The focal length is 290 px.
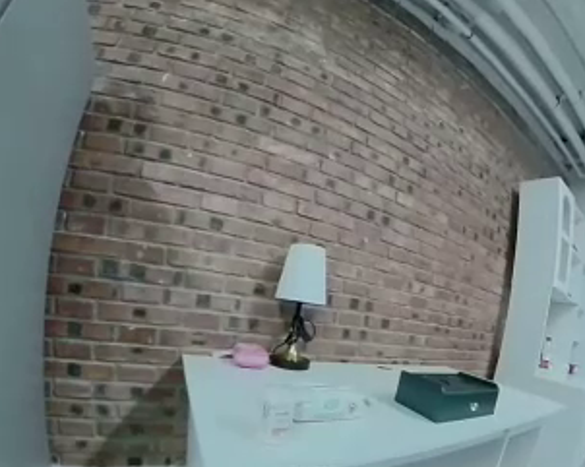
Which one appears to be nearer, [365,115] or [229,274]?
[229,274]

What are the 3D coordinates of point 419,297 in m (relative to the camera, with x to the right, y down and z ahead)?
(0.607, 0.281, 1.308)

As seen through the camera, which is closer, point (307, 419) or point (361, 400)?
point (307, 419)

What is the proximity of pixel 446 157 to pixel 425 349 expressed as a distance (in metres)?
1.019

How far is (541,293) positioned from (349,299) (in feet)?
4.295

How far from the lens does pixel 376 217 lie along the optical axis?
1.238 meters

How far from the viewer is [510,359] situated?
1434mm

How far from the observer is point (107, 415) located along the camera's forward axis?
702 mm

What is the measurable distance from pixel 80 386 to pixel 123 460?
0.284 meters

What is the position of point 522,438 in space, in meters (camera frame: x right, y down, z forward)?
(0.919, 0.737, 0.760)

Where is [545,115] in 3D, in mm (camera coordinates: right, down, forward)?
(1930, -1090, 1946)

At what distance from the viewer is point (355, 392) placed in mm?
511

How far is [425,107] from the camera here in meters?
1.477

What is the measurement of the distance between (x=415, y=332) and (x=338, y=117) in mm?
1016

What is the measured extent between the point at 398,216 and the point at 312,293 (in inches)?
24.75

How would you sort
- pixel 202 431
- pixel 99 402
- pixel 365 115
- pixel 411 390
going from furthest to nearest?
pixel 365 115 → pixel 99 402 → pixel 411 390 → pixel 202 431

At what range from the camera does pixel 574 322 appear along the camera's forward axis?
165.8 centimetres

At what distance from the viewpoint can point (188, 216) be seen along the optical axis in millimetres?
919

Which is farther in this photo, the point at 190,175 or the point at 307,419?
the point at 190,175

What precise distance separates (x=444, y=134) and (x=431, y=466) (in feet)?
5.278

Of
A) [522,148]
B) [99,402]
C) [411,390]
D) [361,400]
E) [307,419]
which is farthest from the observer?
[522,148]

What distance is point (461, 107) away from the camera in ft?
5.391

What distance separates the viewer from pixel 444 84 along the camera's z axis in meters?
1.594
